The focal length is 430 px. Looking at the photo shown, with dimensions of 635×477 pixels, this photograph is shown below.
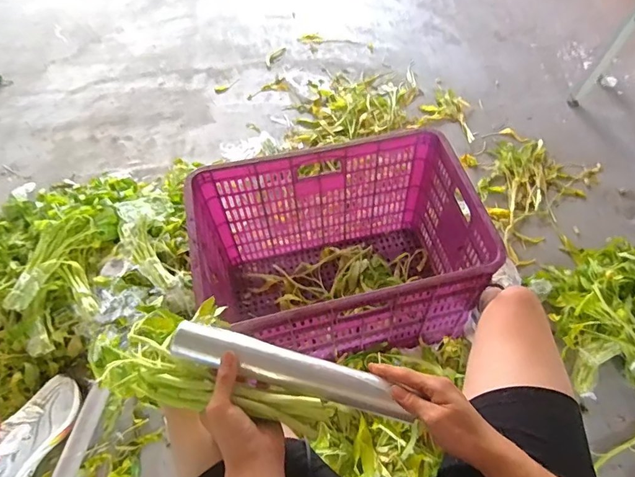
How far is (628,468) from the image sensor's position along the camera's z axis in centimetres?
89.4

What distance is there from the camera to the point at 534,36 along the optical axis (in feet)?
6.157

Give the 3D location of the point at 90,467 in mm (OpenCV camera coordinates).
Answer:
(-529, 542, 1017)

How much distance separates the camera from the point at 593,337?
1.043 metres

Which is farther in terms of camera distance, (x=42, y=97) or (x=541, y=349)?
(x=42, y=97)

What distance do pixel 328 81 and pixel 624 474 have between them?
1.595 metres

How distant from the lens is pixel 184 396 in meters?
0.507

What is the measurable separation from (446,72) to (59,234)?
1.504 metres

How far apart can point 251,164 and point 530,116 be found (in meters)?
1.171

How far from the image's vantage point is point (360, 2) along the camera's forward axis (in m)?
2.125

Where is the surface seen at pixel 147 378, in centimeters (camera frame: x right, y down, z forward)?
(-20.8, 17.5, 54.3)

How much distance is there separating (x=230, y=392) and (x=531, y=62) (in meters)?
1.856

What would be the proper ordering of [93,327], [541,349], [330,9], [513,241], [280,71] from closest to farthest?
[541,349], [93,327], [513,241], [280,71], [330,9]

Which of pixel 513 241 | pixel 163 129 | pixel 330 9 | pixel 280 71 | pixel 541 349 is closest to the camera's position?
pixel 541 349

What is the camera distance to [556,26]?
1.918 m

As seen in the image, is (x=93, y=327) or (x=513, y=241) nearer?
(x=93, y=327)

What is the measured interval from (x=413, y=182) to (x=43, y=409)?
42.17 inches

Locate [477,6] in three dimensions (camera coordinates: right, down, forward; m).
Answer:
(0.747, -1.053, 2.073)

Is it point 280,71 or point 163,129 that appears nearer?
point 163,129

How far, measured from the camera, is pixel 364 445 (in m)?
0.869

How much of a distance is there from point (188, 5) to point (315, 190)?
1484 mm

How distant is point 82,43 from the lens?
1993mm

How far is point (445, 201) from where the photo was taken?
107.5cm
